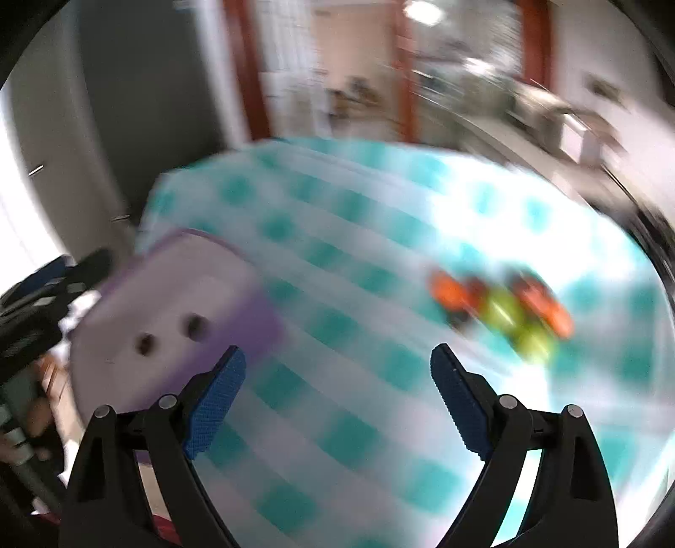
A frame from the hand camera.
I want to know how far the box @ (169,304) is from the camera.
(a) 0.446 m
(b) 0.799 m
(a) 0.446 m
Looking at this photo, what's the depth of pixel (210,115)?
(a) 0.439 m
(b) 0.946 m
(b) 0.946 m
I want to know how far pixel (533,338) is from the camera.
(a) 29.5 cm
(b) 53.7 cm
(a) 29.5 cm
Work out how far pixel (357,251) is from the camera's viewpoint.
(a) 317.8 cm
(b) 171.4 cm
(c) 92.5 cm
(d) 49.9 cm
(d) 49.9 cm
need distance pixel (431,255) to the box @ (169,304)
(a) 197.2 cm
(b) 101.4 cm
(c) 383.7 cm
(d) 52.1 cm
(d) 52.1 cm
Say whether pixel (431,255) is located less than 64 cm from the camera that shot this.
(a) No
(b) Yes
(b) Yes
